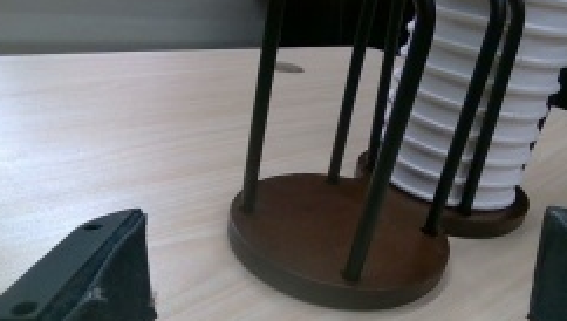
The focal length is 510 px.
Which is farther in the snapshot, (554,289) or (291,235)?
(291,235)

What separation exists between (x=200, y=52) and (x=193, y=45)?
4.111 feet

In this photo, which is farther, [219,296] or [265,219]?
[265,219]

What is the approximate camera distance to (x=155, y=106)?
0.398 m

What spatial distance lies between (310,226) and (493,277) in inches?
3.67

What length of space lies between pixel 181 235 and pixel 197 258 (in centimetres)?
2.0

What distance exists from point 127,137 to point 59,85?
0.116 metres

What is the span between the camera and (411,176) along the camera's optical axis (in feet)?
0.929

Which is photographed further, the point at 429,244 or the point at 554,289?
the point at 429,244

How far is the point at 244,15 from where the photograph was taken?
1884mm

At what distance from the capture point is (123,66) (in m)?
0.490

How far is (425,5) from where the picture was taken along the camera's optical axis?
15.7 centimetres

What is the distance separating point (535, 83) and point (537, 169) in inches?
6.46

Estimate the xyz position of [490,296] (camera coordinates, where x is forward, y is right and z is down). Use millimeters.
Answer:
(227, 96, 63)

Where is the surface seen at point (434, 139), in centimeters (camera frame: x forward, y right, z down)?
(27.1, 8.0, -1.1)

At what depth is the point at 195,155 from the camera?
32.6 centimetres

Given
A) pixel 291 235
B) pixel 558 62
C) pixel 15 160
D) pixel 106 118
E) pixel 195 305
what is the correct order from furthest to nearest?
pixel 106 118
pixel 15 160
pixel 558 62
pixel 291 235
pixel 195 305

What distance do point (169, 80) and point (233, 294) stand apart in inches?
12.01

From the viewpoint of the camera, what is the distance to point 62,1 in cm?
144.9

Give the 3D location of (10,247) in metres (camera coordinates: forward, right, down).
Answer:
(0.212, -0.114, 0.036)

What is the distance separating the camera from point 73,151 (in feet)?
1.003

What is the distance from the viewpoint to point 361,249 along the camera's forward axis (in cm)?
19.6

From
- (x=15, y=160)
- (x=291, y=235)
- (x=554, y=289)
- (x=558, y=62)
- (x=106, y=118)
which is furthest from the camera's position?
(x=106, y=118)
